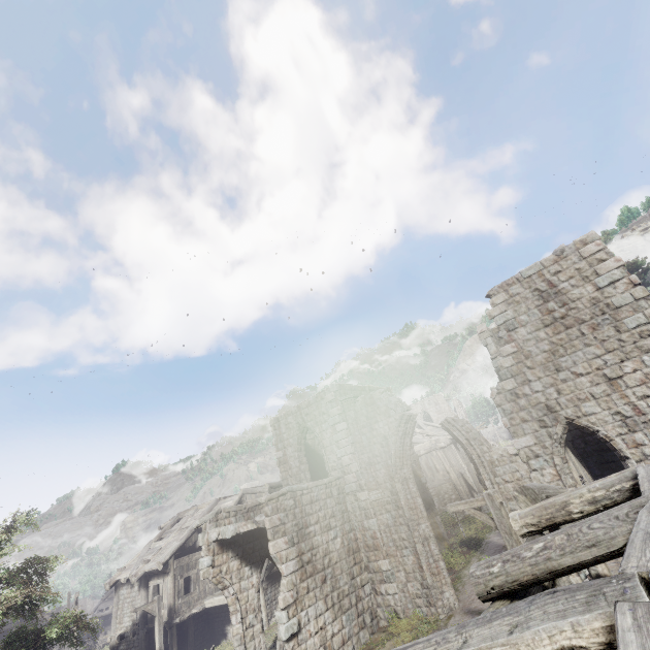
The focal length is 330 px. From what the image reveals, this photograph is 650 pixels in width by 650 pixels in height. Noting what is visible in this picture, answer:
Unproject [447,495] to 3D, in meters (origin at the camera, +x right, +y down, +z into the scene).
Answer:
(9.30, 13.03, 24.95)

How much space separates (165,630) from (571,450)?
83.8ft

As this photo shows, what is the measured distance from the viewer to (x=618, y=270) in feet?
37.6

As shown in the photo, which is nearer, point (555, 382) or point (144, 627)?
point (555, 382)

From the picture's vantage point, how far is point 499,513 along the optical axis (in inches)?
329

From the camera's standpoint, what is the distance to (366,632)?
534 inches

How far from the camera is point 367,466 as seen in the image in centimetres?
1631

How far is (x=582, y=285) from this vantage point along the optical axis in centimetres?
1208

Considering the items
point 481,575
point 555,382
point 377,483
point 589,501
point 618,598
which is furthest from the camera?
point 377,483

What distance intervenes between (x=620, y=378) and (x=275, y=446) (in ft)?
56.4

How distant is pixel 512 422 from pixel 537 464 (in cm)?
160

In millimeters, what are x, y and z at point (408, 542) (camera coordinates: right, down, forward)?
(3680, 9632, 14517)

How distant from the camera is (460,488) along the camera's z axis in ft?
80.4

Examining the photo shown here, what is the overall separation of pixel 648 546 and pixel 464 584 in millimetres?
16331

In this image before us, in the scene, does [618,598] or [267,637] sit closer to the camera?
[618,598]

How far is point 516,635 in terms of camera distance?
232 cm

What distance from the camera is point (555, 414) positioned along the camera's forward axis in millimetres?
11895

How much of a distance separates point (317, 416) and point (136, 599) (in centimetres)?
1683

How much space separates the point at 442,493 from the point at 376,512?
12.4m

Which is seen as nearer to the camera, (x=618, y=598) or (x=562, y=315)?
(x=618, y=598)

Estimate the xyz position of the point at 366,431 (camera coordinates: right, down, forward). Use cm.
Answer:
(216, 552, 1690)

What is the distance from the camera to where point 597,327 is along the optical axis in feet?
37.9

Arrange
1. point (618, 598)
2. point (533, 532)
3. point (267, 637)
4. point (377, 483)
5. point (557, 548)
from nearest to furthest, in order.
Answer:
point (618, 598) → point (557, 548) → point (533, 532) → point (377, 483) → point (267, 637)
